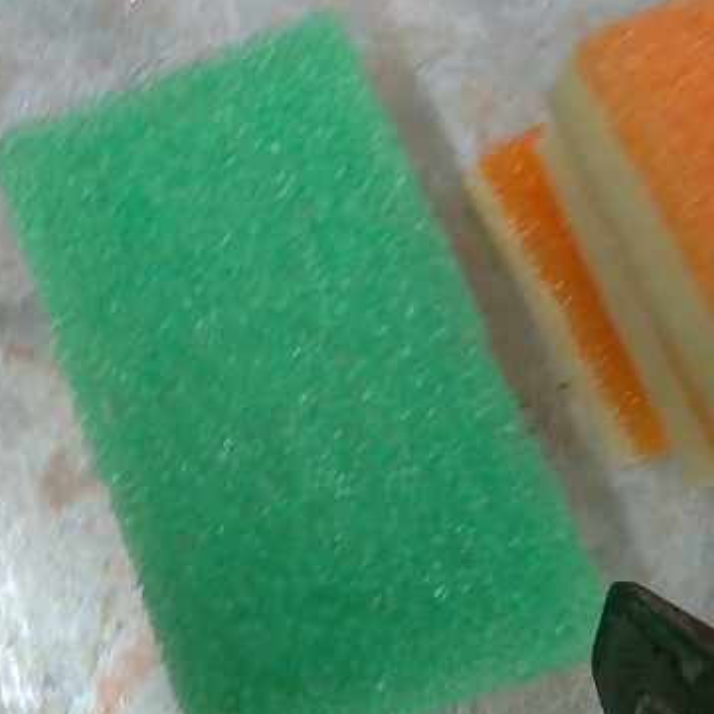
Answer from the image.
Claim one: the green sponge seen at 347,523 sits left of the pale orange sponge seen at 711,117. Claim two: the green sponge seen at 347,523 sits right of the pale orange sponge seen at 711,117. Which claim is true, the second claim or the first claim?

the first claim

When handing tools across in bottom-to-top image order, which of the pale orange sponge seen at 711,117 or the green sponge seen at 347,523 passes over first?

the green sponge

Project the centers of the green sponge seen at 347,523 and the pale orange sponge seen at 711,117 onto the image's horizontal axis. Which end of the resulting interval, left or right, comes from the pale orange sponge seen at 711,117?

right

